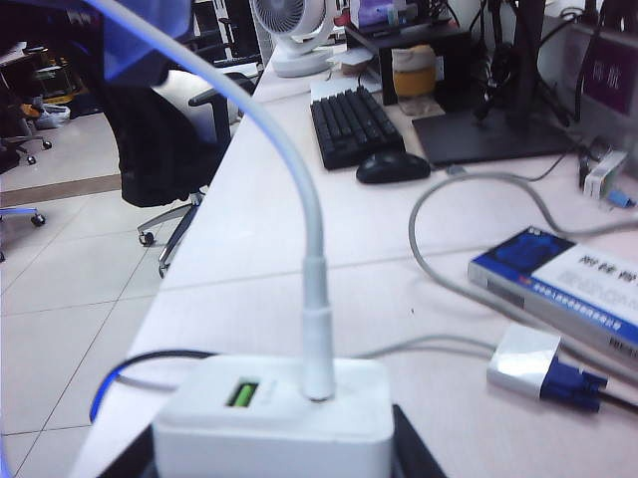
> The white adapter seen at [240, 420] is where the mouse needs to go. Does it have to move closer to the camera or farther from the camera?
Closer.
> Quick one: is the keyboard seen at [353, 126] closer to the lens than the white adapter, or farther?
Farther.
> Down or up in the picture: which way must the white adapter go to end up at the keyboard seen at [353, 126]?
Up.
> Would a person carrying the white adapter over to the keyboard seen at [353, 126] have to move it toward the right or the left side of the photo?
Right.
> The white adapter doesn't move. Which way, right or left, does the mouse need to travel in the image to reach it?
Left.
